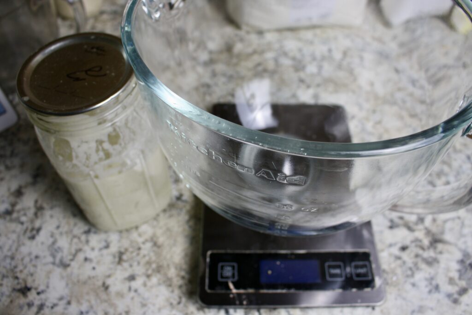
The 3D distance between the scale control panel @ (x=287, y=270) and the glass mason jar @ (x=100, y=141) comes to 18.1 centimetres.
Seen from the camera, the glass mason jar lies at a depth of 48.6 centimetres.
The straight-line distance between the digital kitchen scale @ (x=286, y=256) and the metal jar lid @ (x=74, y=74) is 22.1 centimetres.
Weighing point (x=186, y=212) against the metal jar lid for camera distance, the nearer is the metal jar lid.
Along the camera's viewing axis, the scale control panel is 52.2 centimetres out.
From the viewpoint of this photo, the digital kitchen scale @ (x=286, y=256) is 52.8 centimetres away.
